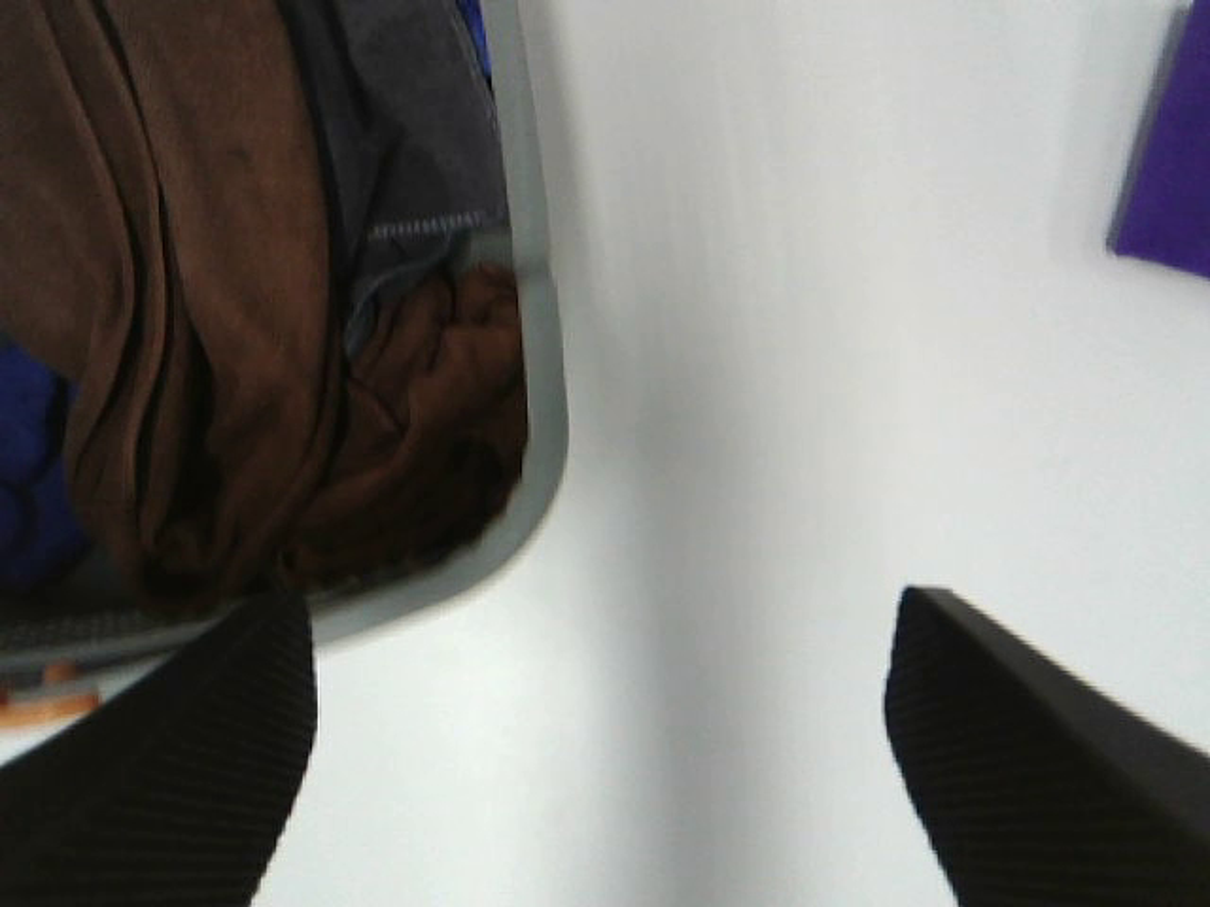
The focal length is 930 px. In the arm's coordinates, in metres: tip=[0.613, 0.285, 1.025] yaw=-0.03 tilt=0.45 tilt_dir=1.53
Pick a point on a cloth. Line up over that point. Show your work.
Cloth: pixel (165, 274)
Spot straight below the gripper: (581, 542)
Error right in the picture: about -0.152 m
Error up in the picture: about 0.097 m
Picture right, in the arm's axes = (cos(yaw), sin(yaw)) = (cos(-0.03), sin(-0.03)) = (1.000, -0.030)
Picture up, in the arm's axes = (-sin(yaw), cos(yaw)) = (0.030, 1.000)
Move = error right * picture right + error up * picture up = -0.152 * (1.000, -0.030) + 0.097 * (0.030, 1.000) = (-0.149, 0.102) m
New position = tip + move = (0.613, 0.285) + (-0.149, 0.102) = (0.464, 0.387) m
Length of the move = sqrt((-0.149)^2 + 0.102^2) = 0.181 m
Already lined up (within 0.02 m)? 0.181 >= 0.02, so no
